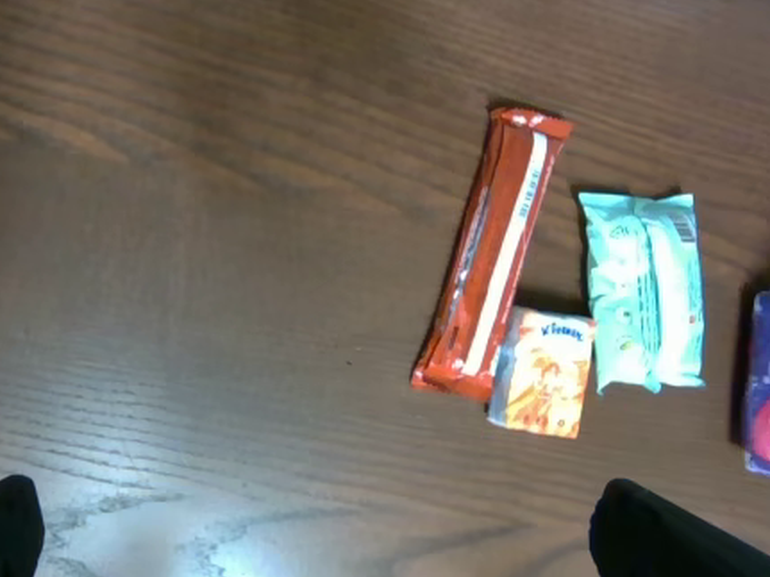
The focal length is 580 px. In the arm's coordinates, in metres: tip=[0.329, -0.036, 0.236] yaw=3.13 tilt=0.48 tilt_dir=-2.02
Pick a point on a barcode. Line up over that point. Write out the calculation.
Barcode: at (685, 225)
Where the gripper would land: (218, 353)
Offset right in the image ≈ 0.265 m
Offset up in the image ≈ 0.076 m
Image right, in the arm's axes = (cos(yaw), sin(yaw)) = (cos(3.13), sin(3.13)) = (-1.000, 0.012)
Image up, in the arm's axes = (-sin(yaw), cos(yaw)) = (-0.012, -1.000)
Move = offset right × image right + offset up × image up = 0.265 × (-1.000, 0.012) + 0.076 × (-0.012, -1.000) = (-0.266, -0.073) m
Goal = tip + move = (0.329, -0.036) + (-0.266, -0.073) = (0.063, -0.109) m
Distance to move = √((-0.266)² + (-0.073)²) = 0.276 m
Lined up already (within 0.02 m)? 0.276 ≥ 0.02, so no
